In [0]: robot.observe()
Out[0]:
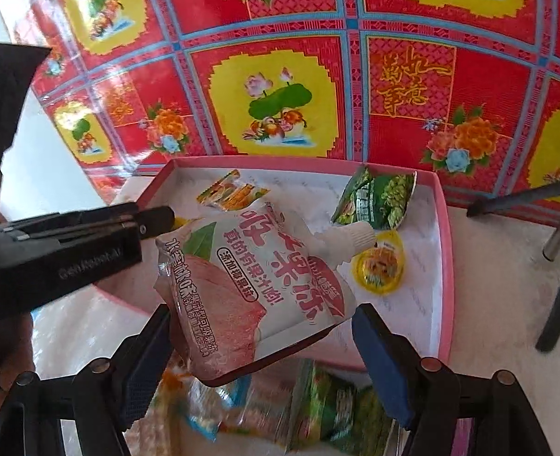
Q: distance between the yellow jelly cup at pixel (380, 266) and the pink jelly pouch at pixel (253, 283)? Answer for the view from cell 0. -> 4.5 inches
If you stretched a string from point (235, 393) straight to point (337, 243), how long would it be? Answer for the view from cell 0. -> 3.9 inches
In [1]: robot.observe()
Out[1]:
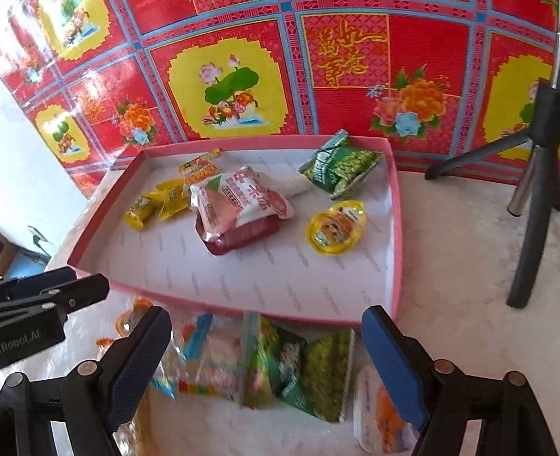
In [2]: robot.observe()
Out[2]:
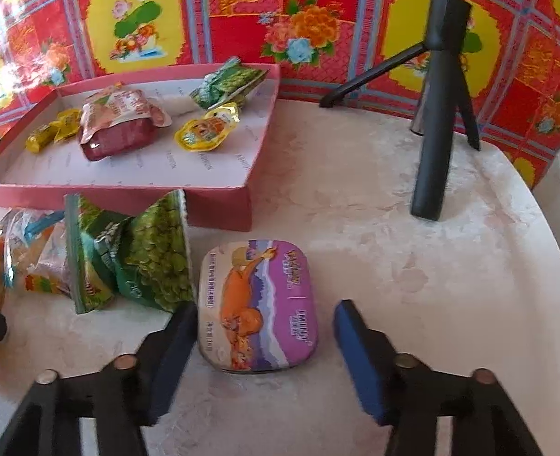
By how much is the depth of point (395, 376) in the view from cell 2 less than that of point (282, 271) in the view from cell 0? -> 1.5 inches
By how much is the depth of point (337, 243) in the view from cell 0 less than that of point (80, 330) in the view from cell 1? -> 2.6 inches
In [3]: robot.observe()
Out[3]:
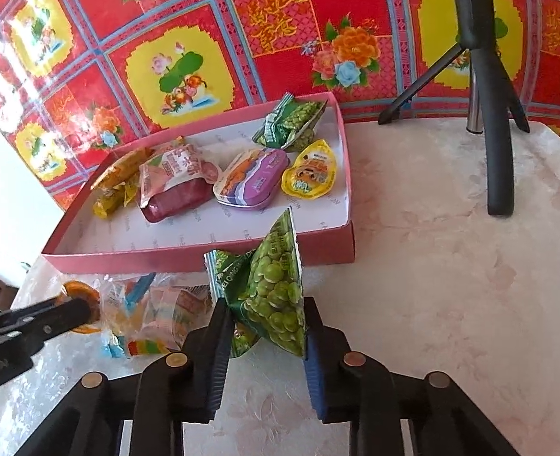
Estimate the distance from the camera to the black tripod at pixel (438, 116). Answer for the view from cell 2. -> 5.9 inches
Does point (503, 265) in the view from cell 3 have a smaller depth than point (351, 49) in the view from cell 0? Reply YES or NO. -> YES
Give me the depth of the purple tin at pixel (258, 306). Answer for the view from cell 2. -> 4.3 inches
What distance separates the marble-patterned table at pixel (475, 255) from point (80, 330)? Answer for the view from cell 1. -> 13.6 inches
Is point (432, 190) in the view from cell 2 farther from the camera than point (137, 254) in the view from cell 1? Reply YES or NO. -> NO
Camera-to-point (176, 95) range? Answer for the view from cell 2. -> 9.9 inches
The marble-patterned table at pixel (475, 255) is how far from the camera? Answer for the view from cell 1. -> 7.3 inches
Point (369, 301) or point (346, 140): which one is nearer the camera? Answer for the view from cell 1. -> point (369, 301)
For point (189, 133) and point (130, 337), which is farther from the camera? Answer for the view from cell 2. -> point (189, 133)
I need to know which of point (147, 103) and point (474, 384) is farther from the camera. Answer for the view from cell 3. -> point (147, 103)
